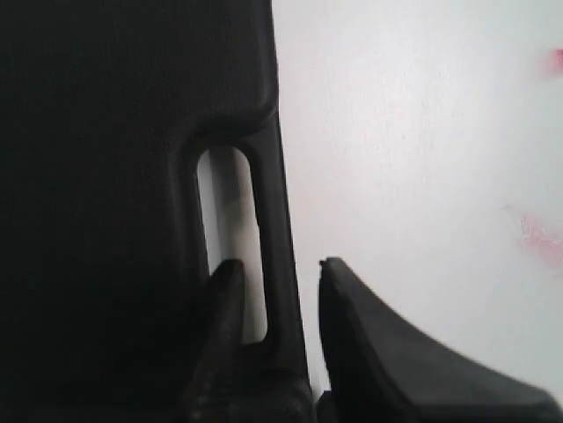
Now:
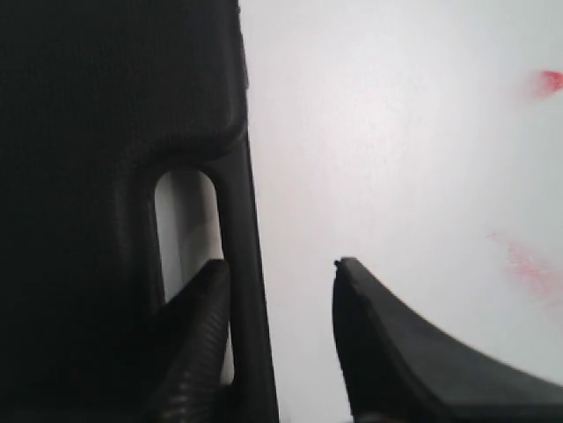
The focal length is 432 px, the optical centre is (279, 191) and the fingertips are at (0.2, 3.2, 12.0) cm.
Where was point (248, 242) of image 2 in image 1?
[279, 206]
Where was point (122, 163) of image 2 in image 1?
[170, 144]
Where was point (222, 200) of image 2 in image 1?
[255, 173]
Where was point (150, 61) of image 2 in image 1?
[195, 49]
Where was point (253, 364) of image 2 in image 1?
[283, 318]
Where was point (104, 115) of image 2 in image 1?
[155, 99]
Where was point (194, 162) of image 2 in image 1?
[231, 139]
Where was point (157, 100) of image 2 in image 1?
[200, 84]
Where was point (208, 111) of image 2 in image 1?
[245, 92]
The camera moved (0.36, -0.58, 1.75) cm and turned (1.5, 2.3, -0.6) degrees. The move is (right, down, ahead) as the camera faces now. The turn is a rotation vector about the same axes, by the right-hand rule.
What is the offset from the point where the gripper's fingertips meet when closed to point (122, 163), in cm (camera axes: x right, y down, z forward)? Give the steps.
Same point in image 1: (170, 144)
Lens distortion: small
Without the rotation = (170, 144) rotated by (-1.5, -2.3, 0.6) degrees = (152, 154)
Parallax in x = 152 − 122 = 30 px
Pixels from centre = 152 − 279 = -127 px
Depth = (focal length × move right − pixels from centre × move ahead) ÷ parallax = (432 × 0.36 − (-127) × 1.75) ÷ 30 = (155.52 − (-222.25)) ÷ 30 = 377.77 ÷ 30 = 12.6 cm
Right of the camera = (x − centre x) × depth ÷ focal length = (122 − 279) × 12.6 ÷ 432 = -4.6 cm
Down from the camera = (y − centre y) × depth ÷ focal length = (163 − 191) × 12.6 ÷ 432 = -0.8 cm
From the fingertips = (right, down, depth) − fingertips = (-4.6, -0.8, 12.6) − (0.2, 3.2, 12.0) = (-4.8, -4.0, 0.6) cm
Between the fingers? no
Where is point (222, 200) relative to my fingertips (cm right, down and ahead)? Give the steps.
Same point in image 1: (255, 173)
Lens distortion: small
Without the rotation = (255, 173) rotated by (-1.5, -2.3, 0.6) degrees = (238, 184)
Parallax in x = 238 − 222 = 16 px
Pixels from centre = 238 − 279 = -41 px
Depth = (focal length × move right − pixels from centre × move ahead) ÷ parallax = (432 × 0.36 − (-41) × 1.75) ÷ 16 = (155.52 − (-71.75)) ÷ 16 = 227.27 ÷ 16 = 14.2 cm
Right of the camera = (x − centre x) × depth ÷ focal length = (222 − 279) × 14.2 ÷ 432 = -1.9 cm
Down from the camera = (y − centre y) × depth ÷ focal length = (200 − 191) × 14.2 ÷ 432 = 0.3 cm
From the fingertips = (right, down, depth) − fingertips = (-1.9, 0.3, 14.2) − (0.2, 3.2, 12.0) = (-2.1, -2.9, 2.2) cm
Between the fingers? no
